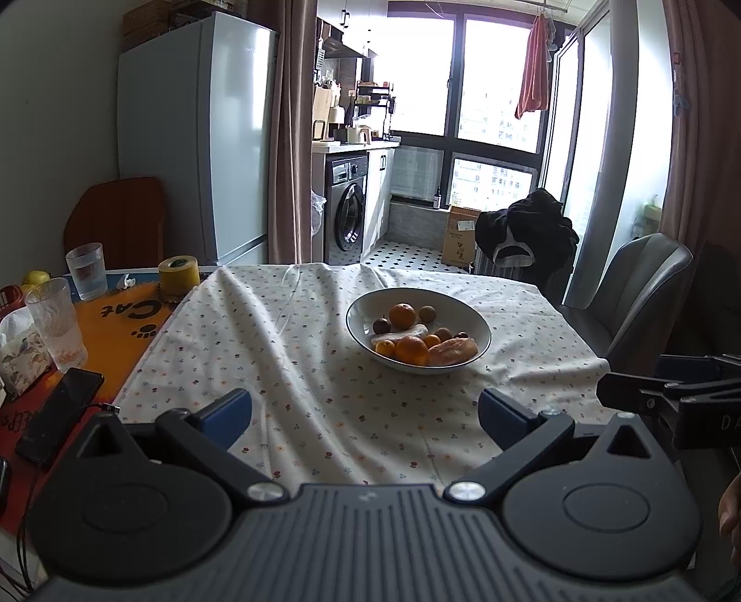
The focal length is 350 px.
object width the large orange at (412, 352):
4.1 cm
closest between the large orange at (412, 352) and the white bowl at (456, 316):
The large orange
lens-to-yellow tape roll at (178, 277) distance:
55.7 cm
est. distance the white bowl at (456, 316) to the large orange at (412, 352):
14.3 cm
